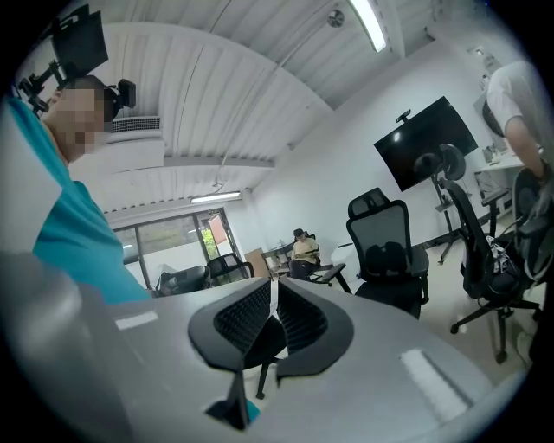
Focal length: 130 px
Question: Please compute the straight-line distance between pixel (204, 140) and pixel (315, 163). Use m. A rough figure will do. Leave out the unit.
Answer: 2.0

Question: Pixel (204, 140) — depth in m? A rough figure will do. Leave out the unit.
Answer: 1.7

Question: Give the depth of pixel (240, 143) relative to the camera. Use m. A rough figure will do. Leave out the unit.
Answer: 2.1

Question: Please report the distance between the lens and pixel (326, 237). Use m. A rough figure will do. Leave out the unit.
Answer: 2.5

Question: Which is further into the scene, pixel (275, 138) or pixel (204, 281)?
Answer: pixel (275, 138)

